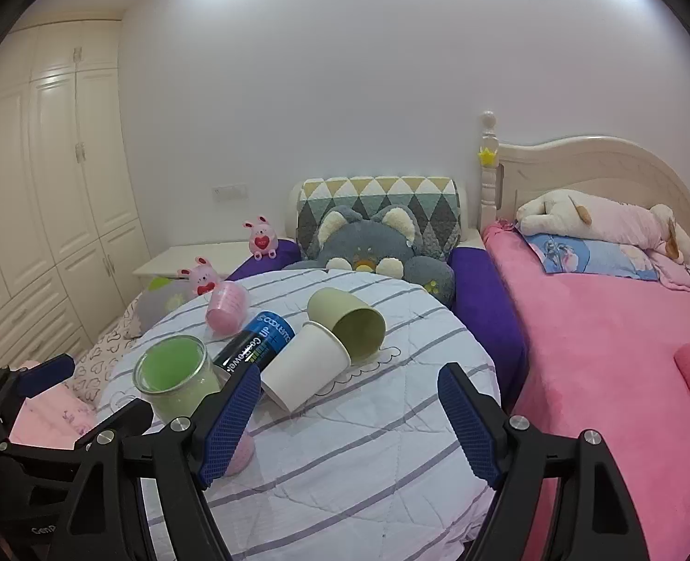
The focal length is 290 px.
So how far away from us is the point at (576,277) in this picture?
71.2 centimeters

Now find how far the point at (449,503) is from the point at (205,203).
174.3 centimeters

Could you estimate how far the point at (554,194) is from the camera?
89.8 centimeters

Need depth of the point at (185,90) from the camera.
116.7 centimeters

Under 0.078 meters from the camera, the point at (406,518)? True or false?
false

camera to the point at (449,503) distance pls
17.4 centimeters

